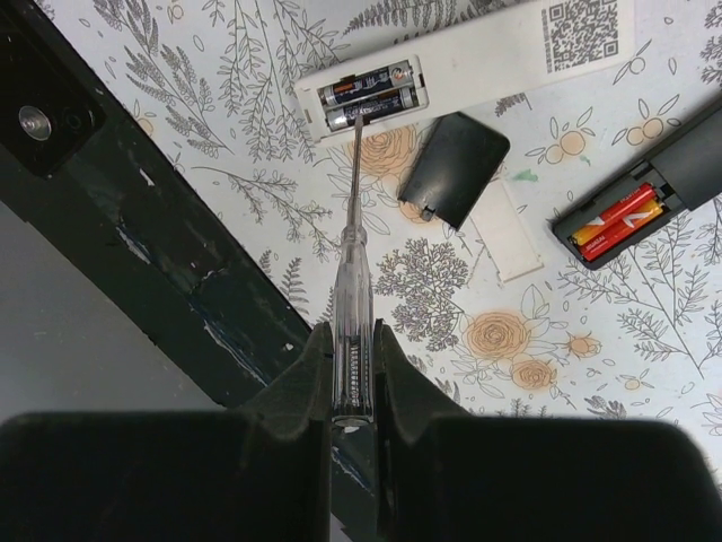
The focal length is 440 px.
Q1. Is the white remote at column 474, row 51 or is the black cover at column 454, row 162 the farther one from the camera?
A1. The black cover.

Q2. Can I get the width of the white cover at column 505, row 232? No need to be exact. Don't use digits.
A2. Twenty-four millimetres.

Q3. How far does the camera sit from the black remote at column 677, row 169? No need to be exact. Don't use digits.
A3. Two hundred ten millimetres.

Q4. What distance is there between the black remote at column 677, row 169 and the black cover at column 454, row 162? No need to be exact. Don't use digits.
A4. One hundred six millimetres.

